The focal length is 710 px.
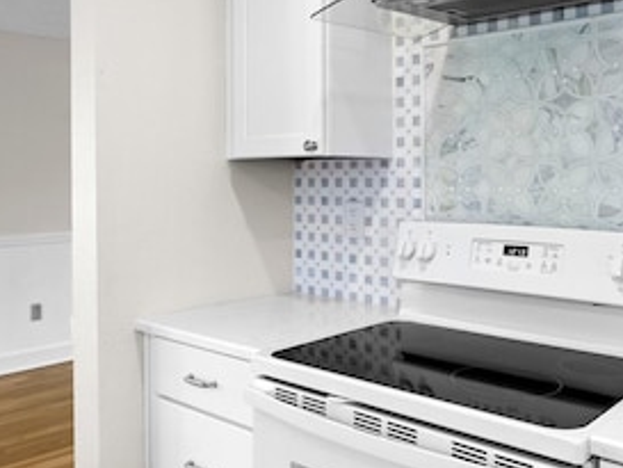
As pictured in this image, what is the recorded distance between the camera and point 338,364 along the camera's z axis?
159 cm

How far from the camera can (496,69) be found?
192 centimetres

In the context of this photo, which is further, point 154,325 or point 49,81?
point 49,81

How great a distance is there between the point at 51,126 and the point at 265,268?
3024mm

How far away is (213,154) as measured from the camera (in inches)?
88.4

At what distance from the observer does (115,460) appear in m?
2.03

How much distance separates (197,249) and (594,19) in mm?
1304

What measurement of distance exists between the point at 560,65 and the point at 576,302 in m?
0.60

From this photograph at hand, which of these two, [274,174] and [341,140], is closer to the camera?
[341,140]

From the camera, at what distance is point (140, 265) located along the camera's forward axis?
2066mm

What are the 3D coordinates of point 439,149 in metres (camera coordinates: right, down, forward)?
(0.38, -0.25, 2.07)

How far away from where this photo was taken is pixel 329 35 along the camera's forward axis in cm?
198

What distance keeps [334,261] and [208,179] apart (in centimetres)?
50

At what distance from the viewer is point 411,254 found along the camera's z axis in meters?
2.01

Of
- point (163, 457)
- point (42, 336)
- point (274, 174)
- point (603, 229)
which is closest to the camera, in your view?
point (603, 229)

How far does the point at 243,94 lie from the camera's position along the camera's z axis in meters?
2.19

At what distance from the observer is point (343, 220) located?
2.34m

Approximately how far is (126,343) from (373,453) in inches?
36.0

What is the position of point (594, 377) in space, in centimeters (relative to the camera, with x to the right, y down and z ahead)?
(59, 29, 149)

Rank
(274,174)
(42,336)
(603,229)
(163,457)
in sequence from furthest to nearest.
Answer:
(42,336), (274,174), (163,457), (603,229)

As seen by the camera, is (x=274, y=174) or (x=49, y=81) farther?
(x=49, y=81)

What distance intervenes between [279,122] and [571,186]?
2.76 ft

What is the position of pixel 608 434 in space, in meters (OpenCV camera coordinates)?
(0.48, 0.32, 1.16)
